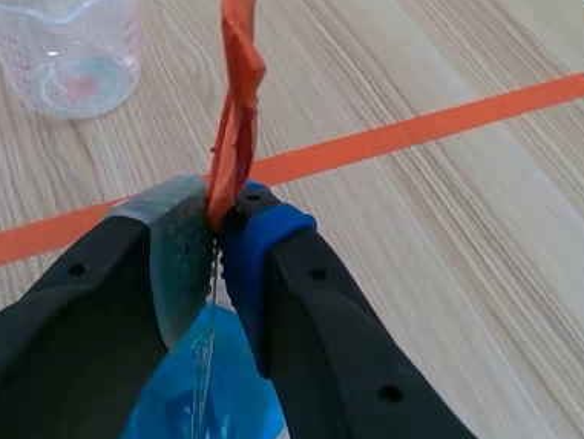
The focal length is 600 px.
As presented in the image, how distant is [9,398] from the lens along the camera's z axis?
0.066 m

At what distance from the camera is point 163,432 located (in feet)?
0.801

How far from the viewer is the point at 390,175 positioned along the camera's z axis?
345mm

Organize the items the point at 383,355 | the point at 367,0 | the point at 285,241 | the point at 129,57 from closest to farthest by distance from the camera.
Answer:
the point at 383,355
the point at 285,241
the point at 129,57
the point at 367,0

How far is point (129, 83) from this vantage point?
34.5 cm

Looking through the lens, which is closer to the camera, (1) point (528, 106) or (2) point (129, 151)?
(2) point (129, 151)

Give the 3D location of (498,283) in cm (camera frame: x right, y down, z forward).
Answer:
(10.6, 3.2, 31.2)

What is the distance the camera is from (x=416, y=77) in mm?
394

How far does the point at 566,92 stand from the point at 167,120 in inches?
10.26

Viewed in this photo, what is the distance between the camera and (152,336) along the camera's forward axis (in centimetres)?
10.5

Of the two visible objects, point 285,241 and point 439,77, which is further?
point 439,77

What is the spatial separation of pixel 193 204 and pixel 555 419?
0.755 ft

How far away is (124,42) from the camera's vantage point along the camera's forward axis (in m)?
0.316

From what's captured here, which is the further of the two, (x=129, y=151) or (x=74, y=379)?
(x=129, y=151)

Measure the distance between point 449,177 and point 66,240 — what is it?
0.214m

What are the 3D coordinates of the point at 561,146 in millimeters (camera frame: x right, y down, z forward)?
(165, -45, 370)

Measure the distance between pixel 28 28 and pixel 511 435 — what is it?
289mm

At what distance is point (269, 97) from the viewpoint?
37.3 centimetres

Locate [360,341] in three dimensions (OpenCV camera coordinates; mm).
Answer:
(8, 15, 75)

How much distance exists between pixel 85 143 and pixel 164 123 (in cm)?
4.7

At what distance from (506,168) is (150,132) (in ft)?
0.690

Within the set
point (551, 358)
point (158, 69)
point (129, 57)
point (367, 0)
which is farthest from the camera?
point (367, 0)

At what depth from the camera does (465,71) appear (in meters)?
0.401
